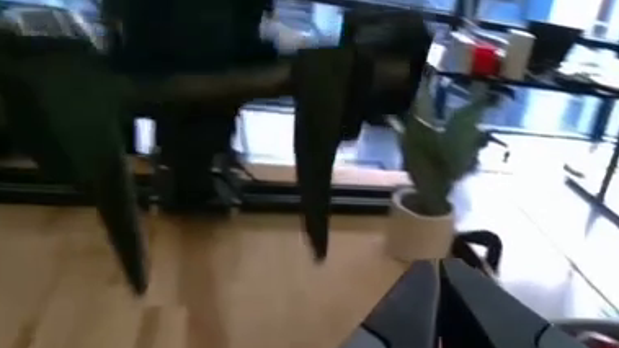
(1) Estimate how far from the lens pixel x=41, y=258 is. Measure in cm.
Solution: Pixel x=41, y=258 sits about 65.2 cm away.
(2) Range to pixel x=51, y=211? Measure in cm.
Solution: Maybe 74.8 cm.
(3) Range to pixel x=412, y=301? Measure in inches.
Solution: The depth is 3.2 in.
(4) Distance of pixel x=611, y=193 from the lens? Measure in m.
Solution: 3.316 m or so.
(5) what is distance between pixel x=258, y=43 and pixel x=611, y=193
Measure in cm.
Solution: roughly 374.1 cm
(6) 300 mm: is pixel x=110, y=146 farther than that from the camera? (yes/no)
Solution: No.
